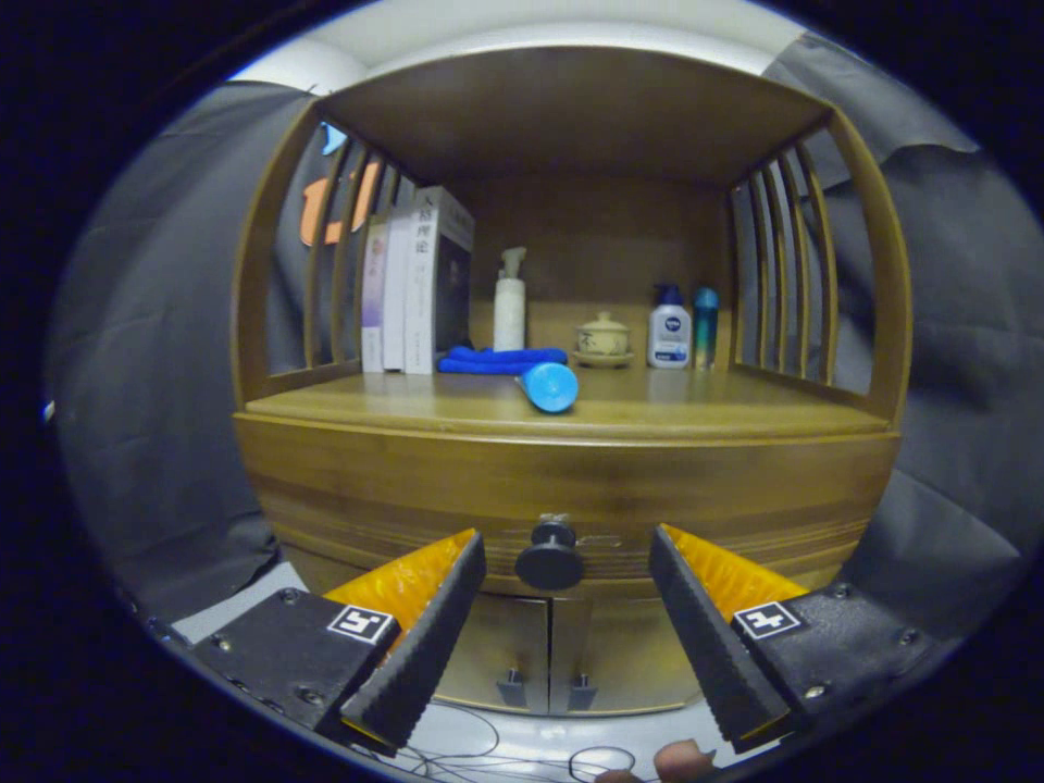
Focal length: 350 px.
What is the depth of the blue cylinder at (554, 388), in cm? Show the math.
True span ~ 3.4 cm
Edges: (522, 388), (578, 388)
Span in the image = 578 - 522 = 56 px
Depth = focal length * true span / span in the image = 350 * 3.4 / 56 = 21.2 cm
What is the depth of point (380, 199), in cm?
35.3
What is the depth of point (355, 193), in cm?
29.0
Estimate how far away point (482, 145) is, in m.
0.35
